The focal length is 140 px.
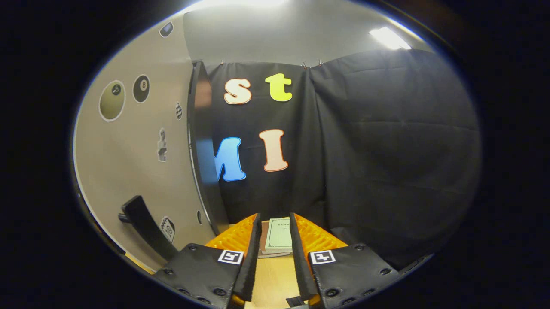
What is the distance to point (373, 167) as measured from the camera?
63.3cm

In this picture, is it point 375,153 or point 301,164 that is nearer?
point 375,153

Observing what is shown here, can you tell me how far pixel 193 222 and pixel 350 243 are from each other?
96.3cm

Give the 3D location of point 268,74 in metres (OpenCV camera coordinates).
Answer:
(-0.053, -0.737, 0.876)

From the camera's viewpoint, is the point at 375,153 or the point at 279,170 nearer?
the point at 375,153

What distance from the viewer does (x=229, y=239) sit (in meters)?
0.084

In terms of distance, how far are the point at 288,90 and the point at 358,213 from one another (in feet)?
3.585

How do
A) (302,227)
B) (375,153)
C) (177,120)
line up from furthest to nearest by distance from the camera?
(375,153) → (177,120) → (302,227)

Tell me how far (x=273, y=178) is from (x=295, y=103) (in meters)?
0.627

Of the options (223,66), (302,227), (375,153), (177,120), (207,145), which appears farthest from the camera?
(223,66)

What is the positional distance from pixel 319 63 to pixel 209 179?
132.0 cm

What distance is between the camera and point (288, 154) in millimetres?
913

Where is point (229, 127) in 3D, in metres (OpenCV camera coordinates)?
(-0.282, -0.214, 0.790)

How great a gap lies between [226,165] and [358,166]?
78.8 cm

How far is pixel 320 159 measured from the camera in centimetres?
88.3

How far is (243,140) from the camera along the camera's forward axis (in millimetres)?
824

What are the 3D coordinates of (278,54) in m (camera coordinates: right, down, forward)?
(0.027, -1.081, 0.916)

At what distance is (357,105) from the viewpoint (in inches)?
26.37

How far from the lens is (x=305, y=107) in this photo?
90.8cm

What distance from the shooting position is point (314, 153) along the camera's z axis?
89.7 centimetres

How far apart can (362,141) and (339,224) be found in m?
0.647

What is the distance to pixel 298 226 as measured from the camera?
0.107 m
